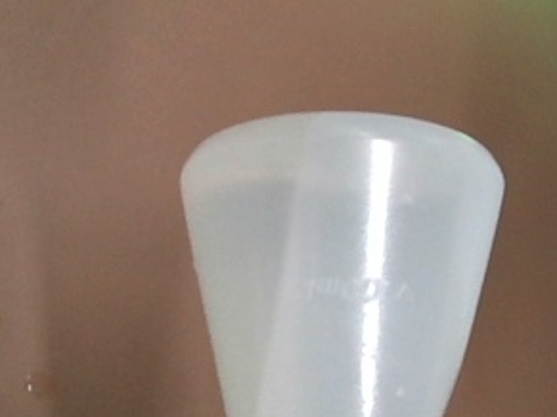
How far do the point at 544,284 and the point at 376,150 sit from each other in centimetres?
53.4

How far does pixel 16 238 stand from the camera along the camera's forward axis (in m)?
0.36

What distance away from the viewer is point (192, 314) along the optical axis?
0.41 m

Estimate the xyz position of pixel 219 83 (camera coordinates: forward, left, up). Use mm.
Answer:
(409, 30, 67)

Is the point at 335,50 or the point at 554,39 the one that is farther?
the point at 554,39

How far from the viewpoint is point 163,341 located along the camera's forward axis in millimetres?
407

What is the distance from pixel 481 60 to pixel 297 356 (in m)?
0.45

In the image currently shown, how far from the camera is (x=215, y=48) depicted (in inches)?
15.96

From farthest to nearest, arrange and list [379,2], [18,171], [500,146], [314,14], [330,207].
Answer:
1. [500,146]
2. [379,2]
3. [314,14]
4. [18,171]
5. [330,207]

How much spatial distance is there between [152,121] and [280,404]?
0.28m

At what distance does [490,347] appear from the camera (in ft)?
1.89

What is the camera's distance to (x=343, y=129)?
0.13 m

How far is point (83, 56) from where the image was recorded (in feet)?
1.20

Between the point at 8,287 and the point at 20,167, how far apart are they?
0.06m

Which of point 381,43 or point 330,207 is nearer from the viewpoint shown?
point 330,207

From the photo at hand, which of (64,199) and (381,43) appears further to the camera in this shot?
(381,43)

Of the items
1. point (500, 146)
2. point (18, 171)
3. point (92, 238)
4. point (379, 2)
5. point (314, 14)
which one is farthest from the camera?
point (500, 146)

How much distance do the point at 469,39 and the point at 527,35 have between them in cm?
7.1

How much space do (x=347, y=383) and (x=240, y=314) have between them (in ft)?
0.08

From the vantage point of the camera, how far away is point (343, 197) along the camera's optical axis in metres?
0.13

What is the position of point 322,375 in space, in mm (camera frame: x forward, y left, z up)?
(125, -8, -28)

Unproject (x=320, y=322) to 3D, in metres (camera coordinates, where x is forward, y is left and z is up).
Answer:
(0.126, -0.007, -0.019)

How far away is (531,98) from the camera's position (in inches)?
22.62
